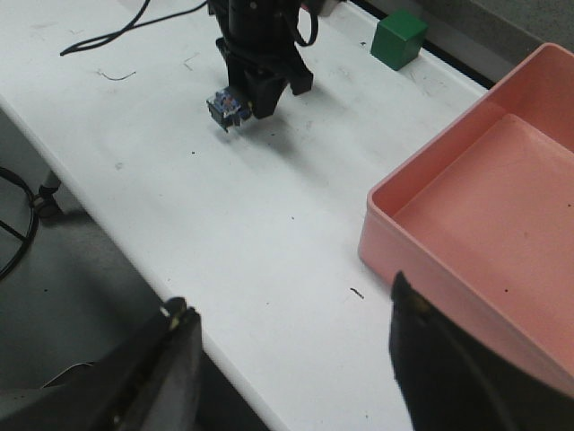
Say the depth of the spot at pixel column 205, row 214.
46.1 cm

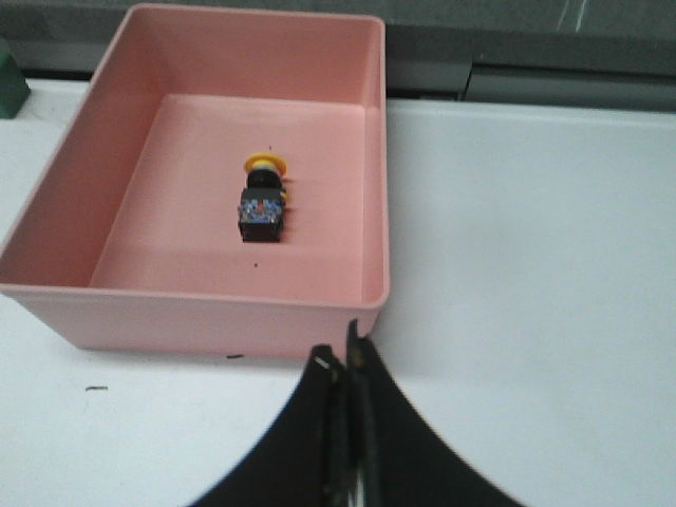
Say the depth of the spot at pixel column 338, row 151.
52.1 cm

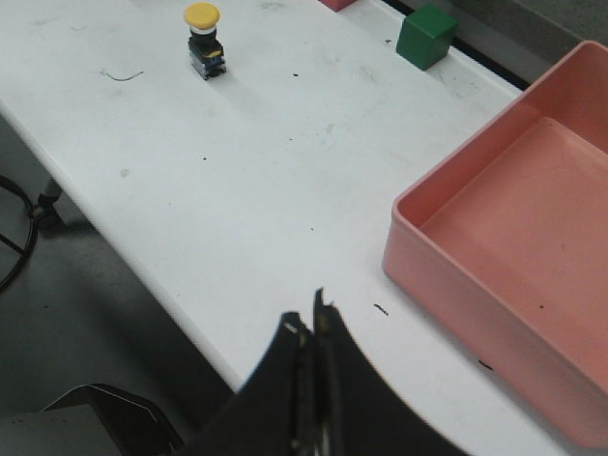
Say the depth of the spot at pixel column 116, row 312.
120.9 cm

